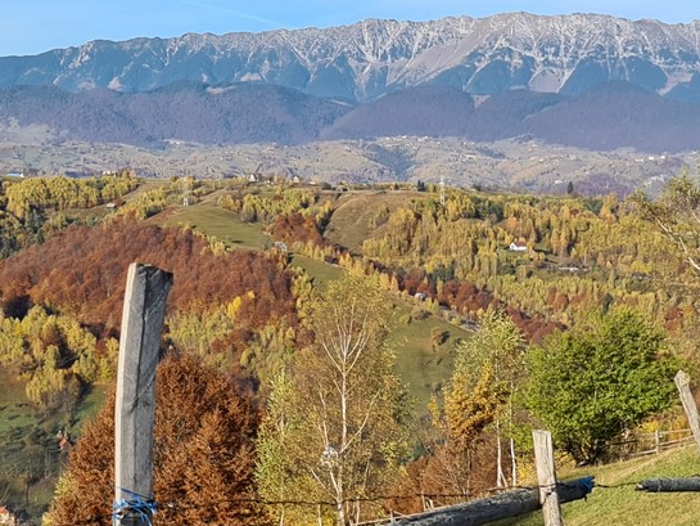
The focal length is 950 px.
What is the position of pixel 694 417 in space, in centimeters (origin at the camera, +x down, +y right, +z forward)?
(180, 401, 1064)

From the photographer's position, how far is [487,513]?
26.5 ft

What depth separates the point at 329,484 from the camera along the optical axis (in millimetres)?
44582

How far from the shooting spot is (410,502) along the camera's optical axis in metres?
62.4

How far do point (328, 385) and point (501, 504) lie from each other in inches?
1347

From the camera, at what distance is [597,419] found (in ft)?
152

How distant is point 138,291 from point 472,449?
64055mm

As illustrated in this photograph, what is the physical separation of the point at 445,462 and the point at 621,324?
76.6ft

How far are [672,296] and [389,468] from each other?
1686 cm

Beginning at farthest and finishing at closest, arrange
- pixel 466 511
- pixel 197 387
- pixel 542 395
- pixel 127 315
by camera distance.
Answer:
pixel 197 387 → pixel 542 395 → pixel 466 511 → pixel 127 315

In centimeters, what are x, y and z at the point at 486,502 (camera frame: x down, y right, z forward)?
(208, 118, 810)

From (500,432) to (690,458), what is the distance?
29913mm

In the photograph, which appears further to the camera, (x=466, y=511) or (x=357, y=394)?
(x=357, y=394)

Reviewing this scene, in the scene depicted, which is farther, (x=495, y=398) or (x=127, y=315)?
(x=495, y=398)

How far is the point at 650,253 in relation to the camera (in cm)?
4225

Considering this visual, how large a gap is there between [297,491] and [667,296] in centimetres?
2049

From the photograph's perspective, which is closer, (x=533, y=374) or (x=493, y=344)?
(x=533, y=374)

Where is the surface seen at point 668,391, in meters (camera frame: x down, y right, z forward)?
(6.33, 15.66, 45.11)

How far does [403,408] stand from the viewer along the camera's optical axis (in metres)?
55.8

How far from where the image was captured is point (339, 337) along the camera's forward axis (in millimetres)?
41927

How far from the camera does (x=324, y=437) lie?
41555mm

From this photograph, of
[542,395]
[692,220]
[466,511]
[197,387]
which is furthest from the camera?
[197,387]

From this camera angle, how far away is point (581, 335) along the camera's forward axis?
48.9m
